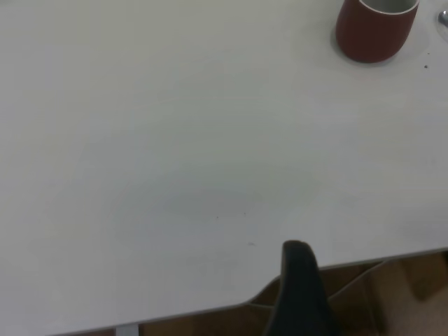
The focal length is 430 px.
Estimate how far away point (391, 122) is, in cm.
53.3
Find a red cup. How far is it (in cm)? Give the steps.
Pixel: (372, 27)
Edge pixels: (335, 31), (409, 31)
Size in pixels = 409 − 335 = 74 px
Real size ≈ 9.0 cm
Distance from the camera = focal length × real size / size in pixels = 430 × 9.0 / 74 = 52.3 cm
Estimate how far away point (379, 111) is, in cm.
53.9
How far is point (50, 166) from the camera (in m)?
0.50
